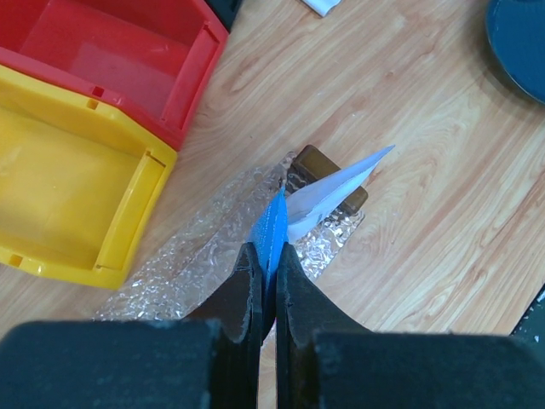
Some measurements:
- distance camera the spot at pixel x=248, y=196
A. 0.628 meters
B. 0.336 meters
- B
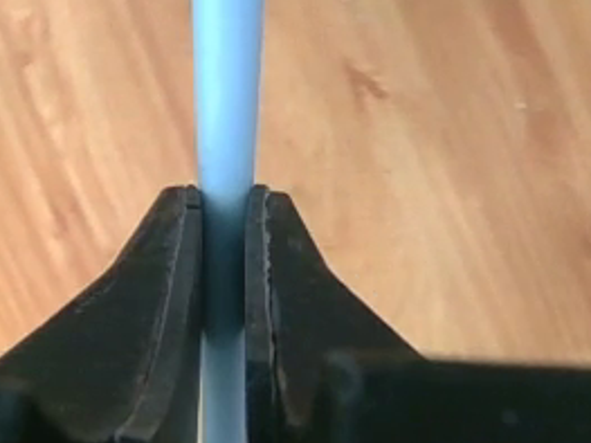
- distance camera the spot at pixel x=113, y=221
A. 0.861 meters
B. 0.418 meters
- B
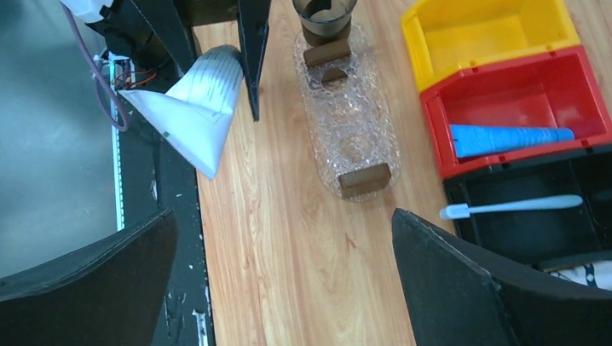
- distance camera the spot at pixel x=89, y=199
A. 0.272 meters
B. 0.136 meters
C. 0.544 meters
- C
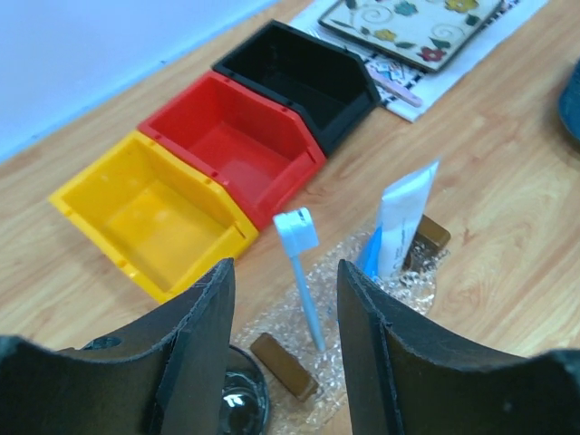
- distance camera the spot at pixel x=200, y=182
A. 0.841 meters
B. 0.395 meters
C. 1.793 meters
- B
